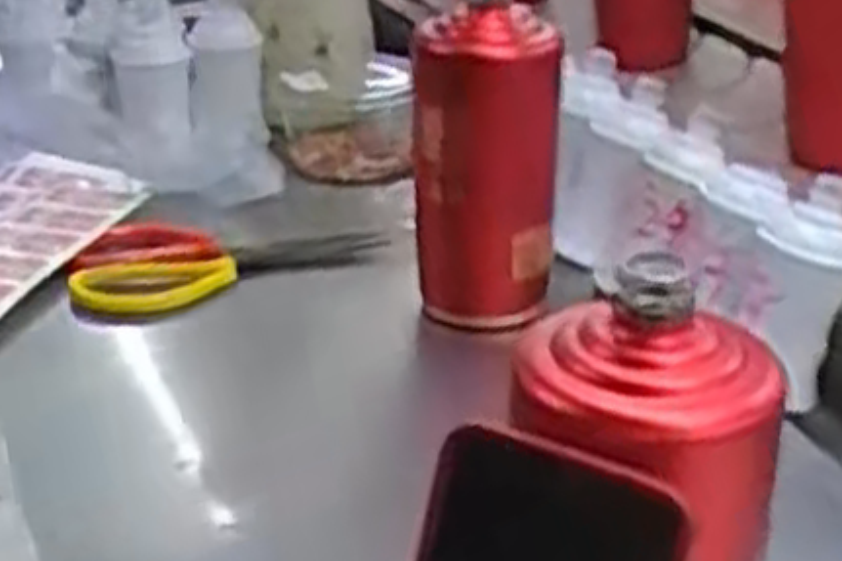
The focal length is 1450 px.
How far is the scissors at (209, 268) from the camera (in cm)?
90.7
